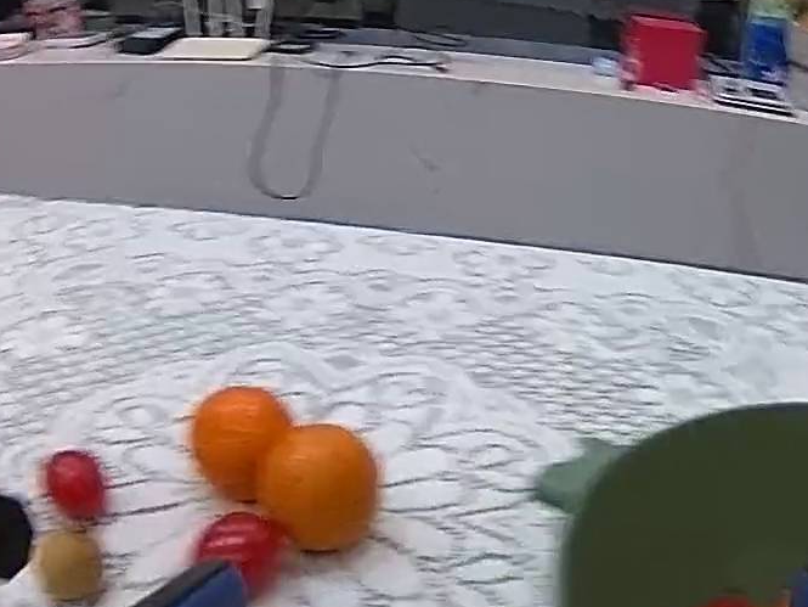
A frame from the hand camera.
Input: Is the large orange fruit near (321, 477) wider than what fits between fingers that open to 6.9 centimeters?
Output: No.
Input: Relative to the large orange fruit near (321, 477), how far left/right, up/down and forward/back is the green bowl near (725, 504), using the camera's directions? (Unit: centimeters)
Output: Right 14.1 centimeters, down 0.6 centimeters, back 2.3 centimeters.
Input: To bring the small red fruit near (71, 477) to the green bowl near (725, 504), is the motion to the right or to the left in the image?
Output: Right.
